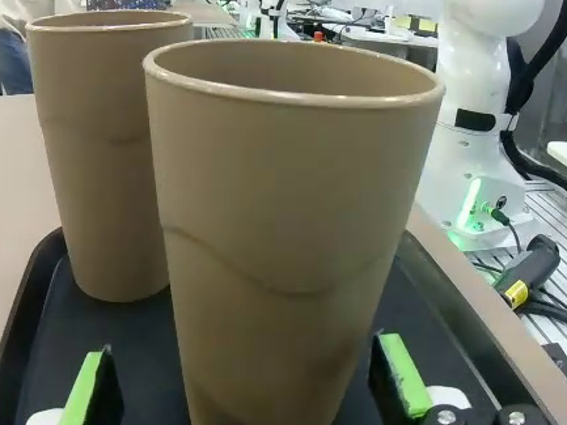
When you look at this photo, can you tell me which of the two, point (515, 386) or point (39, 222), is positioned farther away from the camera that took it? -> point (39, 222)
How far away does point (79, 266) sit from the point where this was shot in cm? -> 25.7 cm
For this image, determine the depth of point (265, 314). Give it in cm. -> 12.7 cm
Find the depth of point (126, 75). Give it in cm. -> 19.7 cm
